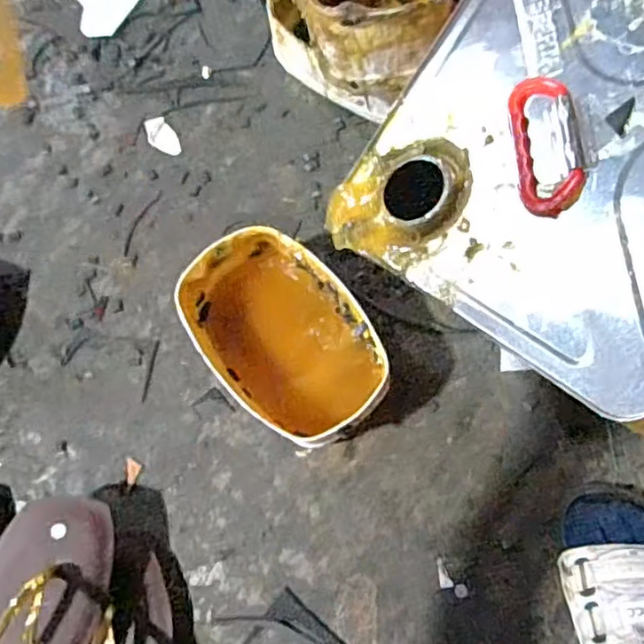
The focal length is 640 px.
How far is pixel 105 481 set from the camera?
2.062ft

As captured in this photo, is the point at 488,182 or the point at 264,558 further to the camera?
the point at 264,558

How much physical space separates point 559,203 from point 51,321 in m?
0.51

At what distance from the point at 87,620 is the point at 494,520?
0.35 metres

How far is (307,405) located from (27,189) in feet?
1.23

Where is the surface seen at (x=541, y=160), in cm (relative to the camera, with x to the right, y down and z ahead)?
(12.2, -9.0, 34.4)

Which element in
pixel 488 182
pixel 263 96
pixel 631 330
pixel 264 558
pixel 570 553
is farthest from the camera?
pixel 263 96

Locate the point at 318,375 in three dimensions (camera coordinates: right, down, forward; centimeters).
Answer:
(-0.1, 4.8, 59.0)

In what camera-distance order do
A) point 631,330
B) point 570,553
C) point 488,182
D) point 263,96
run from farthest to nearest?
point 263,96, point 570,553, point 488,182, point 631,330

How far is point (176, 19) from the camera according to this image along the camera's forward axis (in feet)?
2.33

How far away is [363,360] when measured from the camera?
585mm

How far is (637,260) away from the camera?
0.30 metres

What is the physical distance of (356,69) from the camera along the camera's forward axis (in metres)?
0.52

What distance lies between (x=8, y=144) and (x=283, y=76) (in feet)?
0.98

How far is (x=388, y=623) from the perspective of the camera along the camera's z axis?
56.7 cm

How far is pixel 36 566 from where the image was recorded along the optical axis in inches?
21.49

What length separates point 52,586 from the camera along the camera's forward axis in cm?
54.0

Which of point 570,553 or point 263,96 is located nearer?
point 570,553

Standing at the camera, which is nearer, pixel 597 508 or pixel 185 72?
pixel 597 508

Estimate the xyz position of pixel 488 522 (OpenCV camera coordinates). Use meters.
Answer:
(0.151, 0.180, 0.575)

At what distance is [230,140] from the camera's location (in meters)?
0.68

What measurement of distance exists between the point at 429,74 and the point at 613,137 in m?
0.13

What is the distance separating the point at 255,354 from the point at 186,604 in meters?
0.23
